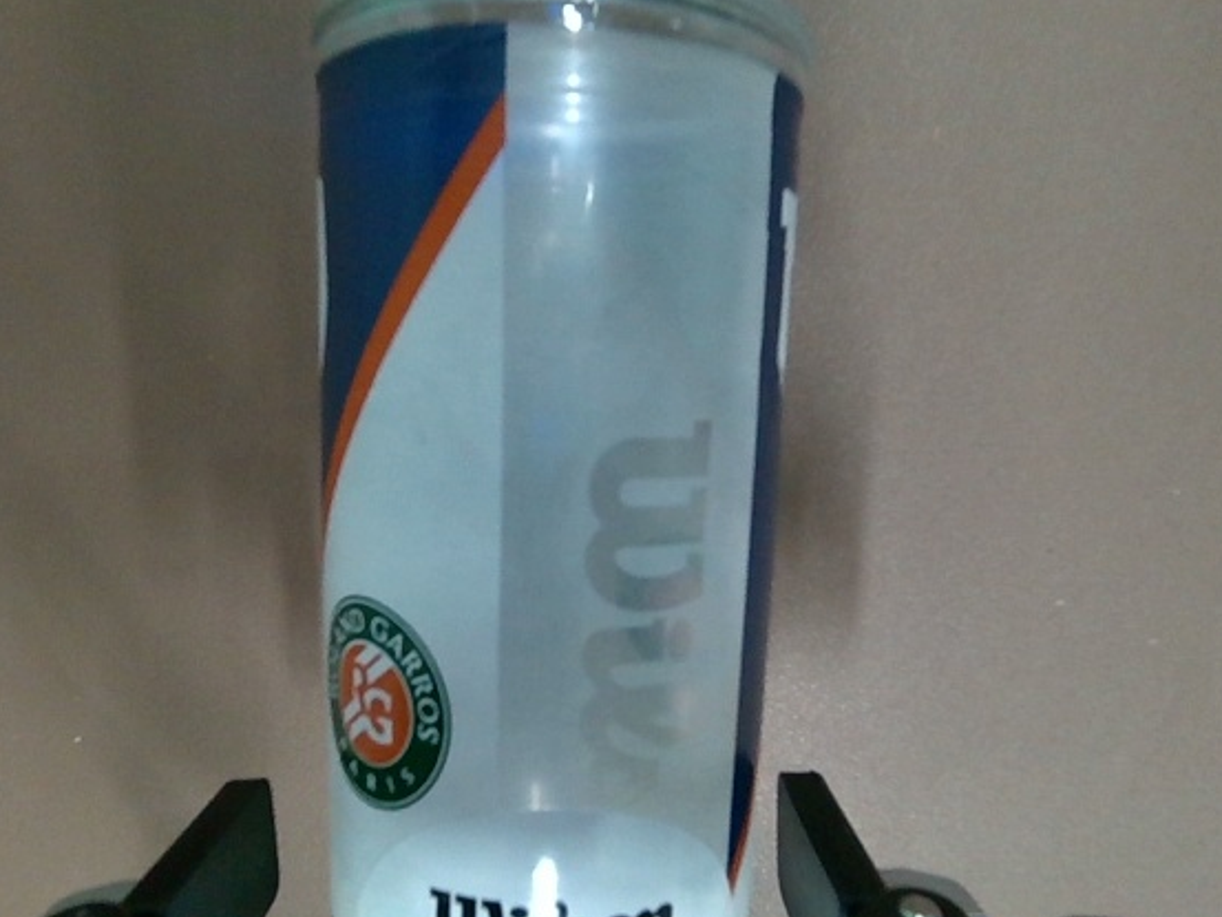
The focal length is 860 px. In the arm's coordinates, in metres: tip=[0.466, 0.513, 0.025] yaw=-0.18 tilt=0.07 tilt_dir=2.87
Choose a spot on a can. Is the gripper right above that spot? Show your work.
Can: pixel (557, 138)
Going straight down, the gripper lands at: (527, 805)
Offset right in the image: about 0.012 m
Offset up in the image: about 0.109 m
Image right, in the arm's axes = (cos(yaw), sin(yaw)) = (cos(-0.18), sin(-0.18)) = (0.984, -0.179)
Image up, in the arm's axes = (-sin(yaw), cos(yaw)) = (0.179, 0.984)
Move = offset right * image right + offset up * image up = 0.012 * (0.984, -0.179) + 0.109 * (0.179, 0.984) = (0.031, 0.105) m
Goal = tip + move = (0.466, 0.513) + (0.031, 0.105) = (0.497, 0.618) m
Distance to move = sqrt(0.031^2 + 0.105^2) = 0.109 m
Lined up (within 0.02 m)? 0.109 >= 0.02, so no
